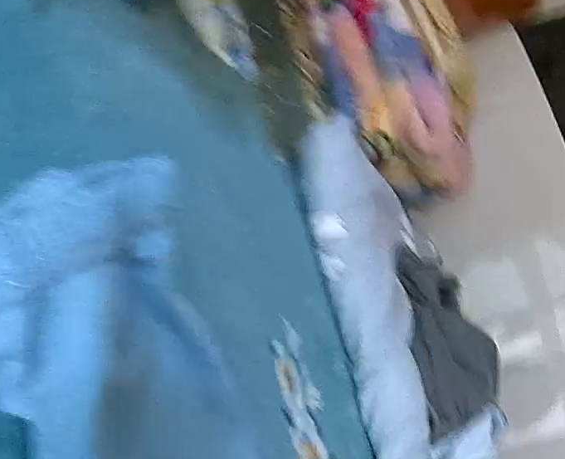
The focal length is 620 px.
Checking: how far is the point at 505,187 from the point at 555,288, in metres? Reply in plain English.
Around 0.35 m, point to point.
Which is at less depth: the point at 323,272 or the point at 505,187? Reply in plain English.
The point at 323,272.
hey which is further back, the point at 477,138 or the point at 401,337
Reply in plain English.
The point at 477,138 is deeper.
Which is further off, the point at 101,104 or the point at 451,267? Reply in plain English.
The point at 451,267, I'd say.
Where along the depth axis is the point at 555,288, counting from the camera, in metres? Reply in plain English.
It's 1.78 m away.
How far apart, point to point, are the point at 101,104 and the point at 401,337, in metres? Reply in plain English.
Estimated: 0.43 m.
